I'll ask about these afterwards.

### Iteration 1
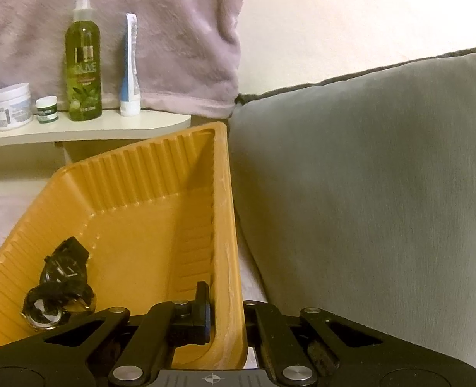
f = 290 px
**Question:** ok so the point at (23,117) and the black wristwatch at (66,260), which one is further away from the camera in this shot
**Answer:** The point at (23,117) is further.


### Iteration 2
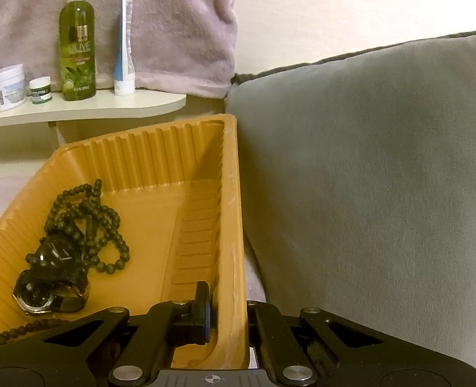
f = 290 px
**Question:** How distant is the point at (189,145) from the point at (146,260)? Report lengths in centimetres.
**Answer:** approx 13.0 cm

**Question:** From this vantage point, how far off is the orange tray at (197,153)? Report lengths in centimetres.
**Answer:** 29.7 cm or so.

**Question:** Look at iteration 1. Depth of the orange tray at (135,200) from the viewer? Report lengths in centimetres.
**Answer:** 28.5 cm, roughly.

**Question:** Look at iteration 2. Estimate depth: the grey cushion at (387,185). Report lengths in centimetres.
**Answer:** Maybe 16.4 cm.

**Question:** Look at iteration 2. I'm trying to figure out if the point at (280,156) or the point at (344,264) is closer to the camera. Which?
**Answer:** The point at (344,264), by the look of it.

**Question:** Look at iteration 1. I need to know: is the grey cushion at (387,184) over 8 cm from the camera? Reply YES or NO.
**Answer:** YES

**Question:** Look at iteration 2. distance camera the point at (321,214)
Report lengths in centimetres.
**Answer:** 19.8 cm.

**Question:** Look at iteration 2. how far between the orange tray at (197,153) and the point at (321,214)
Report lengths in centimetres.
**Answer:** It's about 15.2 cm.

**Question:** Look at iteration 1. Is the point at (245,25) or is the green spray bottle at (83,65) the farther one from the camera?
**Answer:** Looks like the point at (245,25).

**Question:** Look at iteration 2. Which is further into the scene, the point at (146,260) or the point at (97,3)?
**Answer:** Looks like the point at (97,3).

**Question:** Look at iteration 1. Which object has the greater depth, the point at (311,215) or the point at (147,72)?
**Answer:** The point at (147,72) is further away.

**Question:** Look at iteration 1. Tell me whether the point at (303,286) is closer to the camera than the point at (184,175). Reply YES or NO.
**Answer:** YES

